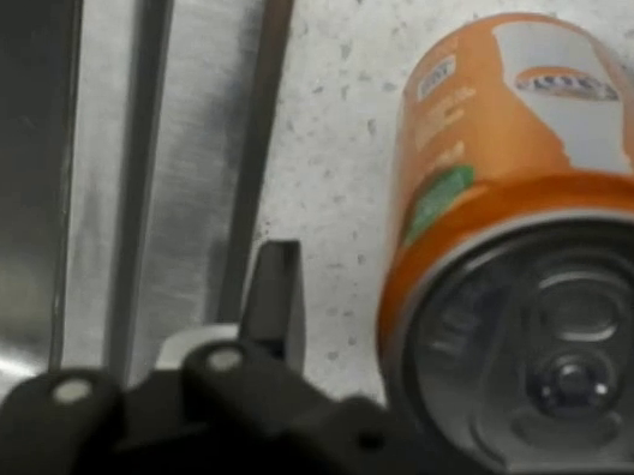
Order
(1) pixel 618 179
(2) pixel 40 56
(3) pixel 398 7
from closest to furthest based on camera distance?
(1) pixel 618 179, (3) pixel 398 7, (2) pixel 40 56

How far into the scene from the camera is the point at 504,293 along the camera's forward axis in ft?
0.431

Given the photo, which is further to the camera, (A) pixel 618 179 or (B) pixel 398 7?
(B) pixel 398 7

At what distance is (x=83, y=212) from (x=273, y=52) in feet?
0.221

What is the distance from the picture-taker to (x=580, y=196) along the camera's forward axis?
12.7 cm

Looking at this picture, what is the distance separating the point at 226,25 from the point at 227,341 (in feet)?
0.334

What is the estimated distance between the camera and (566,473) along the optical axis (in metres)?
0.098

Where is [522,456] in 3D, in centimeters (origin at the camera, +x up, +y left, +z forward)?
(-3.5, -3.3, 14.3)

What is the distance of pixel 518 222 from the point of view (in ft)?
0.416

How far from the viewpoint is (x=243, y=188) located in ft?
0.729

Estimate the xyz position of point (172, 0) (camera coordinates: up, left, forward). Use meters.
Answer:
(0.055, 0.033, 0.202)

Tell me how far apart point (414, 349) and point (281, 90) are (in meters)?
0.096

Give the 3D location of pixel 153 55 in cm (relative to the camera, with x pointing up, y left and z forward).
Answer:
(4.3, 3.9, 20.9)

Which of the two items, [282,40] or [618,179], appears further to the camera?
[282,40]

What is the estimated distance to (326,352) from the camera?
9.66 inches

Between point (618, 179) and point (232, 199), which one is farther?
point (232, 199)

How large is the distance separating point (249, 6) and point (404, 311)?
0.096m

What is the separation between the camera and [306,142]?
0.220 metres

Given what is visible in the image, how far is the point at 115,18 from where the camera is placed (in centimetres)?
20.7

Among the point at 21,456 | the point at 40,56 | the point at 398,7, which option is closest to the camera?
the point at 21,456

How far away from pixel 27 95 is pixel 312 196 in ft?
0.572

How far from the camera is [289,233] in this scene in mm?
230

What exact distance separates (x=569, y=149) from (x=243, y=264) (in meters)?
0.115
